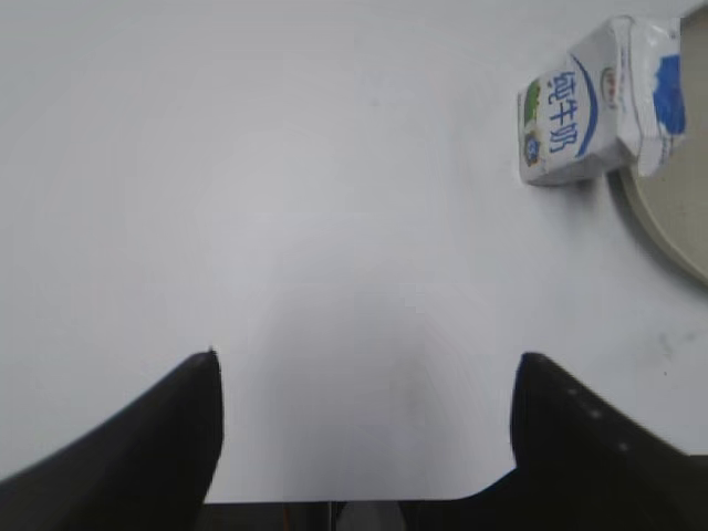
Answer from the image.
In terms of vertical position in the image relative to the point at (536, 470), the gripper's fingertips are further up.
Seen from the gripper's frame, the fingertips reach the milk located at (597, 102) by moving 5 inches to the right, 2 inches up and 7 inches forward.
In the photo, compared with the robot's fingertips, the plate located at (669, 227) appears higher.
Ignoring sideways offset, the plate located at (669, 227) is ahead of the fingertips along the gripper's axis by 9 inches.
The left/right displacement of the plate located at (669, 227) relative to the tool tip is 8 inches to the right.
